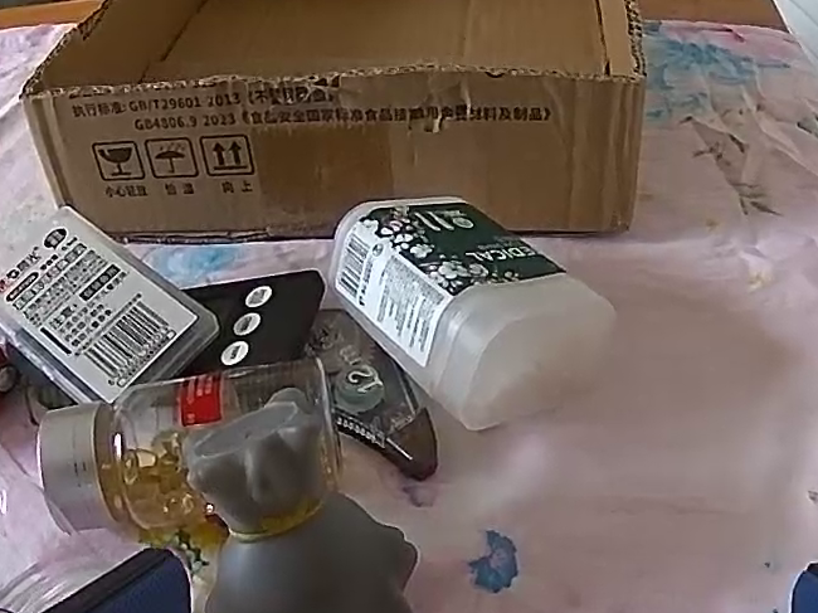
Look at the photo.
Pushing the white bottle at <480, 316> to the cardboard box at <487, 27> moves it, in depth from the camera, farther
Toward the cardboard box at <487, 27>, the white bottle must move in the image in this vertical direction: up.
